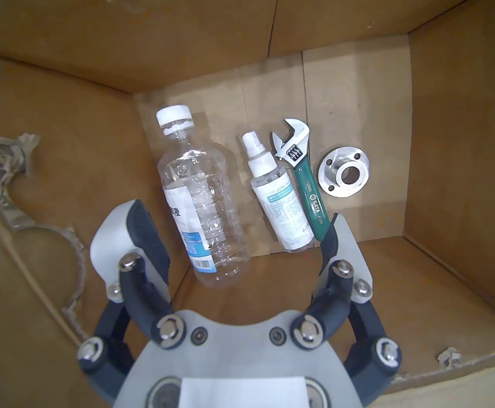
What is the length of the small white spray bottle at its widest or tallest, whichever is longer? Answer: ~136 millimeters
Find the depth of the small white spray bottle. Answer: ~181 millimeters
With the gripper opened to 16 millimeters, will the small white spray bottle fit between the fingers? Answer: no
